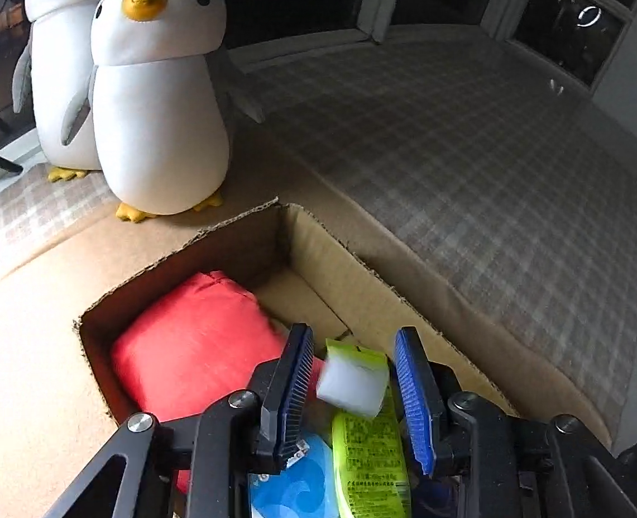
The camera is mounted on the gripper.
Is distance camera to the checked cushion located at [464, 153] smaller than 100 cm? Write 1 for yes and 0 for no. 1
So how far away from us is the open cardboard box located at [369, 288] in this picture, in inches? 8.6 in.
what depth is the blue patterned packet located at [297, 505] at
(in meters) 0.148 m.
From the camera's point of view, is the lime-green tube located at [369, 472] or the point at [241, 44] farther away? The point at [241, 44].
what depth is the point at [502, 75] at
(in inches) 27.0 in.
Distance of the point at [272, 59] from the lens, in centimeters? 52.2 cm.
